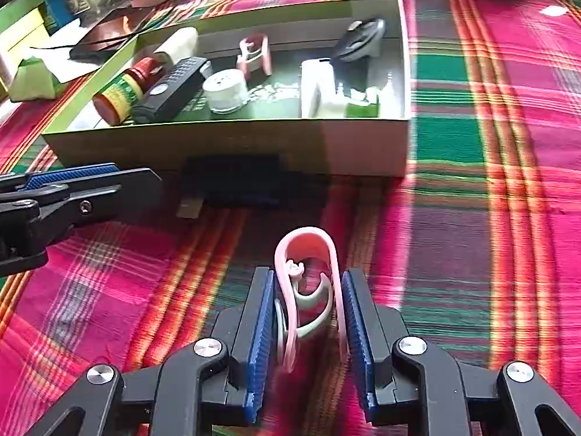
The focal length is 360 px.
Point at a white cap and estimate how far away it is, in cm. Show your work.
Location: (225, 88)
Endpoints: (206, 98), (246, 84)
Size in the image = sqrt((246 - 206)^2 + (98 - 84)^2) = 42 px
Real size: about 2.7 cm
Depth = focal length * real size / size in the image = 360 * 2.7 / 42 = 23.1 cm
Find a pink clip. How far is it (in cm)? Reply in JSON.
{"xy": [302, 243], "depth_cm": 12.6}
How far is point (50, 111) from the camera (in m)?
0.319
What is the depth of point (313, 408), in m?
0.108
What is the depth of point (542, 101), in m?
0.186
